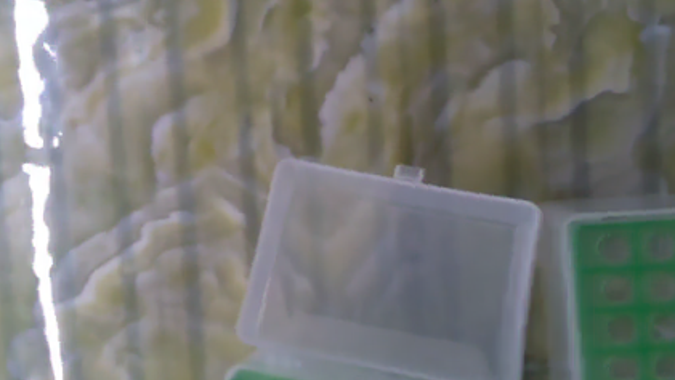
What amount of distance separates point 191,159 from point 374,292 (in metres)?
0.137

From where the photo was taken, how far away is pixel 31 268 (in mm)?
470

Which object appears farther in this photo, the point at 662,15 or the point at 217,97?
the point at 217,97

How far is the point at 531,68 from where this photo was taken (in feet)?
1.363

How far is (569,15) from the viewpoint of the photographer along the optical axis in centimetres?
41.0

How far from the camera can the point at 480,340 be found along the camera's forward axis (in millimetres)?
428

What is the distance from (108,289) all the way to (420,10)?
0.256m

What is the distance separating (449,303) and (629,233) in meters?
0.161

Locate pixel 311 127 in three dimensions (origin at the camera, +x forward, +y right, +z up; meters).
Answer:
(0.437, -0.015, 0.037)

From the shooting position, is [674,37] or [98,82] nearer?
[674,37]

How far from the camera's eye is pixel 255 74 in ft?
1.446

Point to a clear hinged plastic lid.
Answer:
[390, 295]

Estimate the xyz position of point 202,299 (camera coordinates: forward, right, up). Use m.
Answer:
(0.454, -0.083, -0.067)

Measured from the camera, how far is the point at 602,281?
289 mm

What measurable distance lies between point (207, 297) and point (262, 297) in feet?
0.112

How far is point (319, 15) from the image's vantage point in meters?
0.433

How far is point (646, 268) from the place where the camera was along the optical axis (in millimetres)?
285
